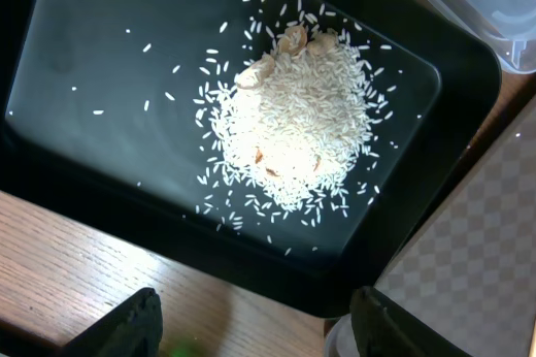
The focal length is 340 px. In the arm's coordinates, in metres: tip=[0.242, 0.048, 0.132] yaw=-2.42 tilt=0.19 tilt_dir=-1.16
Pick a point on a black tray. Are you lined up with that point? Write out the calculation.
Black tray: pixel (21, 137)
Spot straight below the gripper: (240, 179)
Gap right in the picture ≈ -0.143 m
Gap up in the picture ≈ 0.028 m
Picture right, in the arm's axes = (cos(yaw), sin(yaw)) = (cos(-2.42), sin(-2.42)) = (-0.751, -0.661)
Picture up, in the arm's axes = (-sin(yaw), cos(yaw)) = (0.661, -0.751)
Move = gap right × picture right + gap up × picture up = -0.143 × (-0.751, -0.661) + 0.028 × (0.661, -0.751) = (0.126, 0.073) m
New position = tip + move = (0.242, 0.048) + (0.126, 0.073) = (0.368, 0.121) m
Length of the move = √(0.126² + 0.073²) = 0.146 m
Lined up (within 0.02 m)? 0.146 ≥ 0.02, so no
